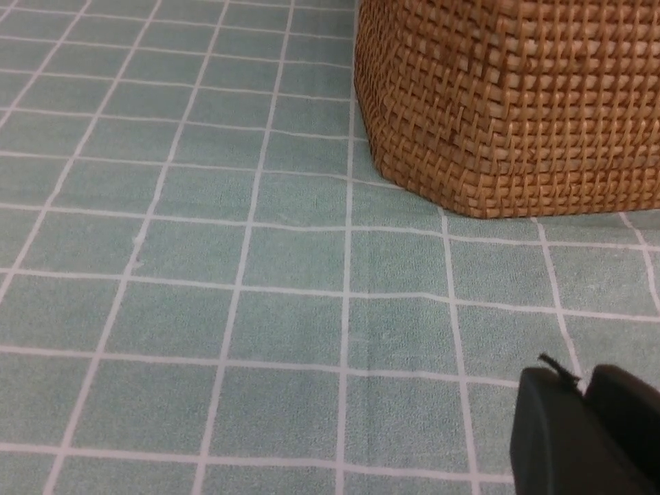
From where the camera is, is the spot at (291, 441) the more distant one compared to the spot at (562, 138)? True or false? false
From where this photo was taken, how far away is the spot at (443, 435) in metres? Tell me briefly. 0.227 metres or so.
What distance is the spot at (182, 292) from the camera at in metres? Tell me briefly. Around 0.266 metres.
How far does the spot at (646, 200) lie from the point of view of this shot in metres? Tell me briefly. Roughly 0.320 metres.
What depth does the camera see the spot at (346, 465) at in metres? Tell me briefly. Estimated at 0.216 metres.
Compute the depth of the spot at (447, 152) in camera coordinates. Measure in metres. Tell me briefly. Looks like 0.297 metres.
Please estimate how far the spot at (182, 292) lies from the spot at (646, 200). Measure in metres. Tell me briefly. About 0.236 metres, straight-line.
